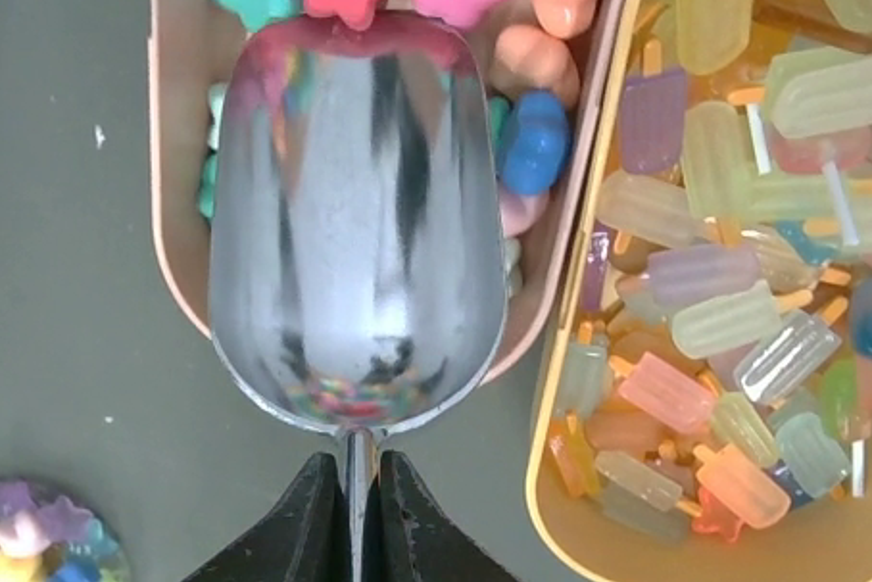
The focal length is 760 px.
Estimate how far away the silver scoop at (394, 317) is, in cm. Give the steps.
True span ≈ 4.5 cm
Edges: (210, 317), (504, 317)
Span in the image = 504 - 210 = 294 px
Distance from the camera = focal length · true span / span in the image = 760 · 4.5 / 294 = 11.6 cm
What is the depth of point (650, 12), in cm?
15.5
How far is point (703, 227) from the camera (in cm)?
19.0
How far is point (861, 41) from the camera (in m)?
0.153
